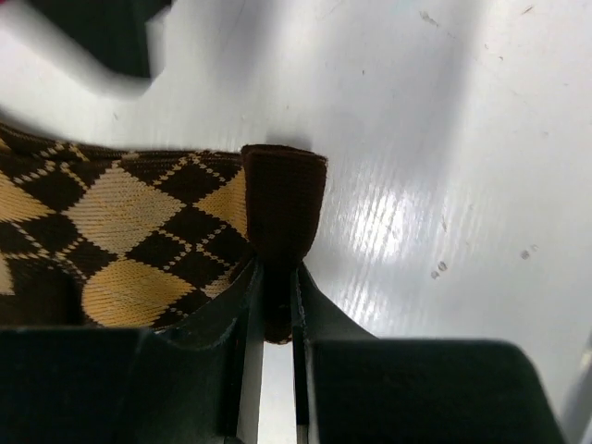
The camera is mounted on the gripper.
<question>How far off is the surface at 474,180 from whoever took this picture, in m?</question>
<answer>0.161 metres</answer>
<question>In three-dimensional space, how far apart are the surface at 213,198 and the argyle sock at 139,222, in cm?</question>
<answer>3.4 centimetres</answer>
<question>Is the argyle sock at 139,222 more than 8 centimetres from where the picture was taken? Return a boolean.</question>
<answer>true</answer>
